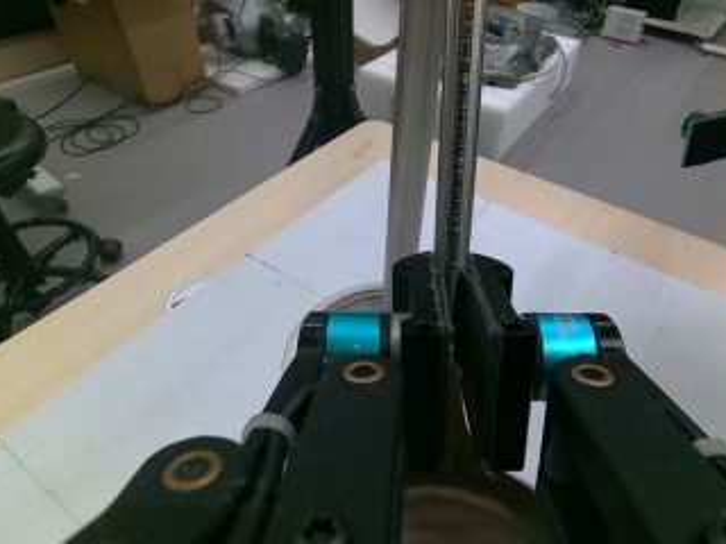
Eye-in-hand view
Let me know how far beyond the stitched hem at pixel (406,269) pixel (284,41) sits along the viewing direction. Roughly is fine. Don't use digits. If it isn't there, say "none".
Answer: none
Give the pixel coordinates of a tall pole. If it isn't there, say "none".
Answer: (414,137)
